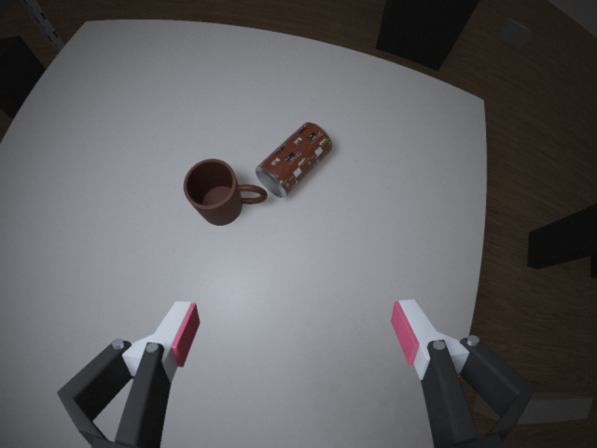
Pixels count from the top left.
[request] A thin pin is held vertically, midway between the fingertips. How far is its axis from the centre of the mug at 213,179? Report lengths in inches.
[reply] 7.8
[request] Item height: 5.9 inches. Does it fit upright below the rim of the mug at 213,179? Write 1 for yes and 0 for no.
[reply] 0
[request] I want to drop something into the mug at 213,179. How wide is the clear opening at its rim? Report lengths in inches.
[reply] 2.6
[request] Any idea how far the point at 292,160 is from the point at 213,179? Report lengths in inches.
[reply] 5.1
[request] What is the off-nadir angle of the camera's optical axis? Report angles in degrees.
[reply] 16
